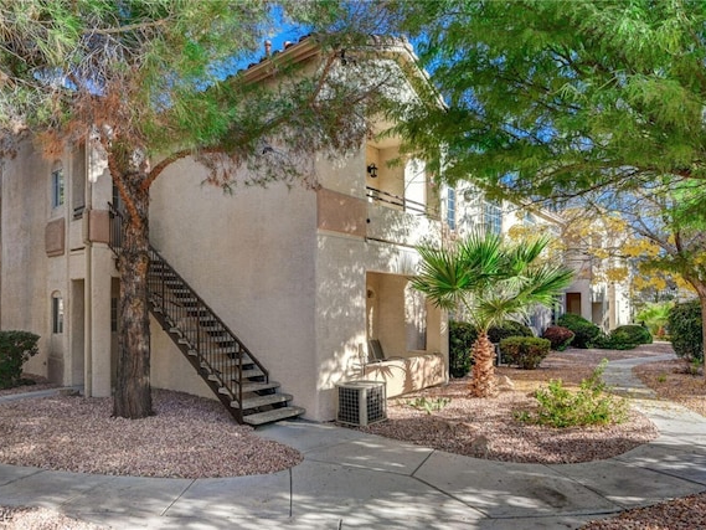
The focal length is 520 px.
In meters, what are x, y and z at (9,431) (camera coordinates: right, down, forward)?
(-5.64, 2.73, 8.41)

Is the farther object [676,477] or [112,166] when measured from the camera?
[112,166]

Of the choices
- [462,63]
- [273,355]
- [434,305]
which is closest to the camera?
[462,63]

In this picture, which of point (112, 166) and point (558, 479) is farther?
point (112, 166)

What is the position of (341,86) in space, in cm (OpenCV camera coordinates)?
(-18, -289, 844)

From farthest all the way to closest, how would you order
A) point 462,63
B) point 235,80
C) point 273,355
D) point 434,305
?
point 434,305, point 273,355, point 235,80, point 462,63

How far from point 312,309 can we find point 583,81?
5.88 m

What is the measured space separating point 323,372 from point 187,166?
610 cm

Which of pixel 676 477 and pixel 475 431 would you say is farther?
pixel 475 431

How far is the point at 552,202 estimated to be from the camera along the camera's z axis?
808cm

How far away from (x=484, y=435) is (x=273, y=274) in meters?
4.82

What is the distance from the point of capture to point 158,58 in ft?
19.0

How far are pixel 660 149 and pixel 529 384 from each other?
9.48 metres

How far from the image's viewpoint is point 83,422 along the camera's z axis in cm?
884

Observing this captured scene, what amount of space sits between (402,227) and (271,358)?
451cm

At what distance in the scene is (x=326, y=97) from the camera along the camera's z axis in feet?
27.8

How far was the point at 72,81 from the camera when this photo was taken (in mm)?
6252

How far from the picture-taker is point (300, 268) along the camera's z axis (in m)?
9.81

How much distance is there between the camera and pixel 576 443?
8081 millimetres

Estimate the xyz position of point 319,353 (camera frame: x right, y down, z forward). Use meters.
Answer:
(-0.62, 1.63, 9.62)

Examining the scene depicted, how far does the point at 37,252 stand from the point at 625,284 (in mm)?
28914

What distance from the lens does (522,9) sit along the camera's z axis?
4.90 m

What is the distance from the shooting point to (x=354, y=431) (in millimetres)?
9019
